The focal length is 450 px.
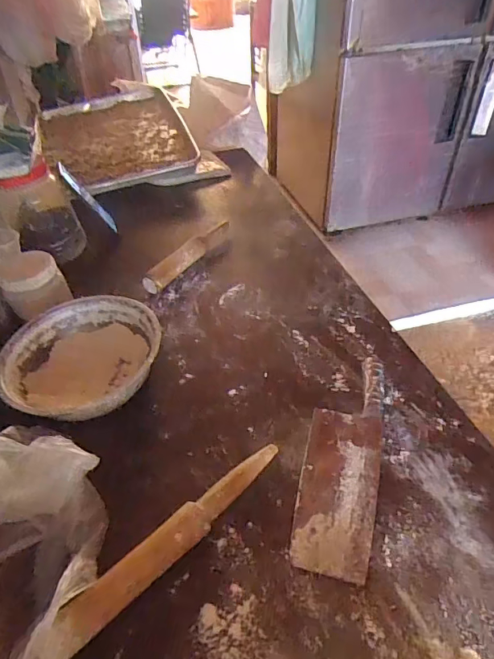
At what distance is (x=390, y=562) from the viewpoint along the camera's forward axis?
47.5 cm

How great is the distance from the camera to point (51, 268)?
2.511ft

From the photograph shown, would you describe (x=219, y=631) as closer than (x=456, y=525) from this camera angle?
Yes

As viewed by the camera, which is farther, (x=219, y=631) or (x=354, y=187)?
(x=354, y=187)

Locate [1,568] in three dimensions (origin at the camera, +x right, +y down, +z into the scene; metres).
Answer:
(-0.252, 0.245, 0.465)

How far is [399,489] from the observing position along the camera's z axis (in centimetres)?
53.3

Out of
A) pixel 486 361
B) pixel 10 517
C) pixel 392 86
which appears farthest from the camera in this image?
pixel 392 86

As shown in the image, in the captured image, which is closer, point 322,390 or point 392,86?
point 322,390

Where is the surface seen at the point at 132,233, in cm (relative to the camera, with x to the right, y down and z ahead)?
(-25.2, -21.3, 100.0)

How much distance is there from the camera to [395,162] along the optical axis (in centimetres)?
211.5

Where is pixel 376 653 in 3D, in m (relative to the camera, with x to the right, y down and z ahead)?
(0.119, 0.298, 0.418)

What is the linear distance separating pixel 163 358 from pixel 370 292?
4.950 feet

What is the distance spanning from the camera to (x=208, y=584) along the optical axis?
0.47 meters

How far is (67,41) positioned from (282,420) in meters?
1.42

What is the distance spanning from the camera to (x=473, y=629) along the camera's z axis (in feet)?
1.41

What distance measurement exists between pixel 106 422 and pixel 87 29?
136.1cm

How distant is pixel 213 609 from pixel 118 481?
17.8 cm

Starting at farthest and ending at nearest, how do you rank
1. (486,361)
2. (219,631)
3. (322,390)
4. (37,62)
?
(37,62), (486,361), (322,390), (219,631)

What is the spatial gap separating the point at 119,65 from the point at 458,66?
155.2 centimetres

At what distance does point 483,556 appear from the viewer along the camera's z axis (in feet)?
1.57

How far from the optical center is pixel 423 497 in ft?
1.73

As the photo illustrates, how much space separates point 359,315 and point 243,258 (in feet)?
0.86

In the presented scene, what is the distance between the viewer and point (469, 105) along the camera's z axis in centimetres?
203.3
